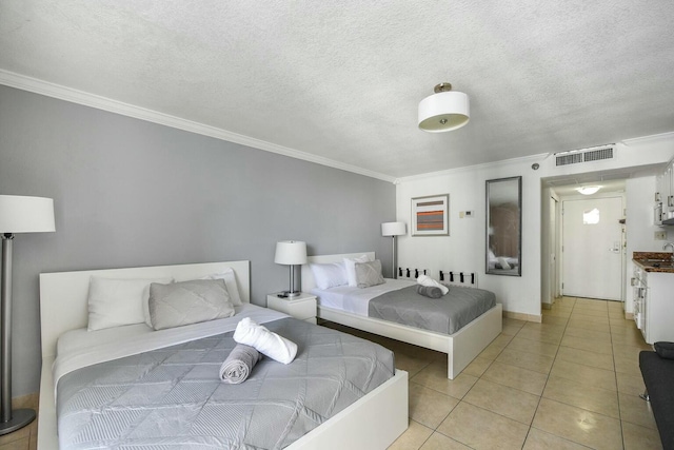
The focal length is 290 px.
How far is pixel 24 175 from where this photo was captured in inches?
86.5

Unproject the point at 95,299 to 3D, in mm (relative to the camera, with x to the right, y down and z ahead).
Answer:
(-1945, 602, 2312)

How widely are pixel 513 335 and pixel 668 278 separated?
1.70 meters

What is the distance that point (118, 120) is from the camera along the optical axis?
2.61m

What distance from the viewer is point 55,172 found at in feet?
7.57

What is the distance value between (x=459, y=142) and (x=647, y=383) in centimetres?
278

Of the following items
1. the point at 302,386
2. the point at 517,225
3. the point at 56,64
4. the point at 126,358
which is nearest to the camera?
the point at 302,386

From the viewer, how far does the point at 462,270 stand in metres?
5.02

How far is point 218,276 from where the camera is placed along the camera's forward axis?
9.93 feet

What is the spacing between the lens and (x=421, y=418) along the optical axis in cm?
213

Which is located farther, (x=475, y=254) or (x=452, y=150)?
(x=475, y=254)

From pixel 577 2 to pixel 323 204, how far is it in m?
3.42

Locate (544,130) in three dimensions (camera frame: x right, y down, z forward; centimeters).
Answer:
(232, -106, 320)

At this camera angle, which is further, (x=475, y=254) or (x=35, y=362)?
(x=475, y=254)

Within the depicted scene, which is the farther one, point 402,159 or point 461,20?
point 402,159

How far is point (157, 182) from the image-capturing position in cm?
281

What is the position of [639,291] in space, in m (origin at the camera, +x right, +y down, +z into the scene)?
(3.97, 0.87, 3.77)

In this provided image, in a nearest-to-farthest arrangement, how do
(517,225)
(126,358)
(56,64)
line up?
(126,358) → (56,64) → (517,225)

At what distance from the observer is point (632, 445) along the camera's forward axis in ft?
6.05

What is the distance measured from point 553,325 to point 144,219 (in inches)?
214

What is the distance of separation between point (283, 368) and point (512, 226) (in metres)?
4.23

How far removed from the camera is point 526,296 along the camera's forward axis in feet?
14.4

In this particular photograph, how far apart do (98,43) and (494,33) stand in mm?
2408
